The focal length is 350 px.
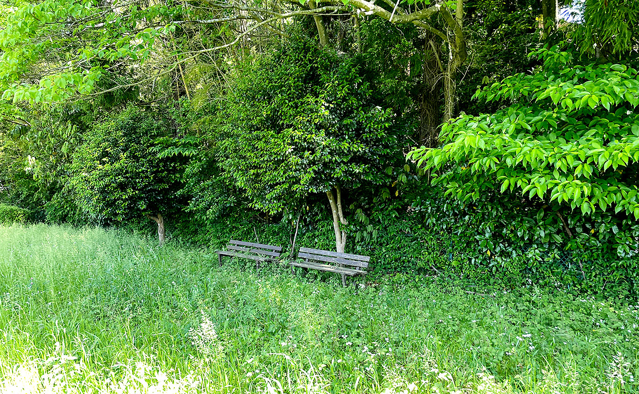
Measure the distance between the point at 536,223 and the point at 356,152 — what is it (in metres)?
2.74

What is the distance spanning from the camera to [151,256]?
6.68 meters

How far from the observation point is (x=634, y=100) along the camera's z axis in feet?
11.3

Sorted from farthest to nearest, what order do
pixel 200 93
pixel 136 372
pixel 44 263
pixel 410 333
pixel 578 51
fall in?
pixel 200 93, pixel 44 263, pixel 578 51, pixel 410 333, pixel 136 372

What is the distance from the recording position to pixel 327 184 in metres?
5.60

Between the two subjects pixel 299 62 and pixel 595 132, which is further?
pixel 299 62

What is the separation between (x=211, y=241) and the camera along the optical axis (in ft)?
27.6

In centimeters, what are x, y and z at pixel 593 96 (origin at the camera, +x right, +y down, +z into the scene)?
(274, -101, 346)

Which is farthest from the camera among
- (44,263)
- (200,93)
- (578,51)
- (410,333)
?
(200,93)

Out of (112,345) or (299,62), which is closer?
(112,345)

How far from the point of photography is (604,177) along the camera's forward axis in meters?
4.27

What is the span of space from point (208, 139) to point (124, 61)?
3149 millimetres

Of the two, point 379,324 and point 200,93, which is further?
point 200,93

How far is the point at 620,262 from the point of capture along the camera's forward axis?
434cm

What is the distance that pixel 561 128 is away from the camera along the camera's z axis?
164 inches

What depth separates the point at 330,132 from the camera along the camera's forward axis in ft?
17.9

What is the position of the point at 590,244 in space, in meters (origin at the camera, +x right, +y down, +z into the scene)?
(3.55, 0.62, 4.54)

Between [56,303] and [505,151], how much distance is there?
5435 millimetres

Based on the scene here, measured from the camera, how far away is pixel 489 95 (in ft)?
14.7

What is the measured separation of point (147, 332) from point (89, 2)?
14.1 ft

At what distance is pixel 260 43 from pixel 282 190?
183 inches

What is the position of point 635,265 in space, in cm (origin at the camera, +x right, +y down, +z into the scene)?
(388, 84, 426)

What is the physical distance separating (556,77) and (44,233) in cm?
1219
